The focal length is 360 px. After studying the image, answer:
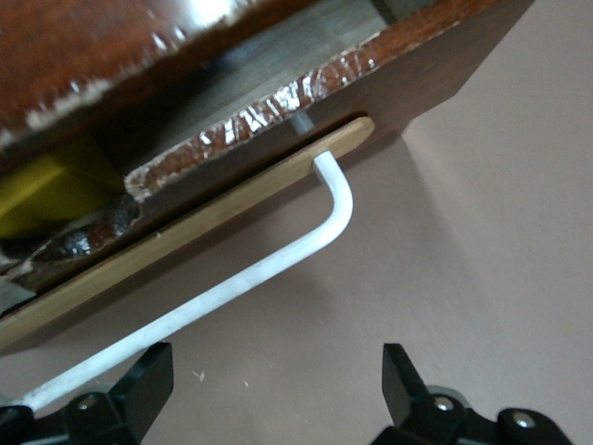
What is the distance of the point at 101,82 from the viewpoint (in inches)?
3.32

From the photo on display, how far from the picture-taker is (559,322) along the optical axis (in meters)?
0.269

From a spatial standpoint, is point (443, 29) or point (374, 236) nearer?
point (443, 29)

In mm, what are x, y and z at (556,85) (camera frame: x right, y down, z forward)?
(214, -117, 296)

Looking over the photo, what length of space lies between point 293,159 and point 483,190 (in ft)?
0.678

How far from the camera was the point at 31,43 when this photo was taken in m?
0.086

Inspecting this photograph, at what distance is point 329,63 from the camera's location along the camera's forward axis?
113mm

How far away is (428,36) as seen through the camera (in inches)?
4.45

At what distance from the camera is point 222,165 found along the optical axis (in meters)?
0.122

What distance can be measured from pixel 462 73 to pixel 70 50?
156mm

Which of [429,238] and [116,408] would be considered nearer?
[116,408]

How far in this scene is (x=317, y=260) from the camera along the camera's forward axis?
0.286m

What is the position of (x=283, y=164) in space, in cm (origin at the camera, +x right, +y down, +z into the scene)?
(-0.6, -2.5, 14.5)

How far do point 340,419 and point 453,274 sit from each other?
13.9 cm

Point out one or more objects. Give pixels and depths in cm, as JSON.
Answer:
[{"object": "yellow block", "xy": [51, 189], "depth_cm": 10.3}]

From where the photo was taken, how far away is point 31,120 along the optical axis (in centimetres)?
8.4

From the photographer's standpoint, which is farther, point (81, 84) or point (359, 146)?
point (359, 146)

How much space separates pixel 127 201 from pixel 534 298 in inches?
11.38
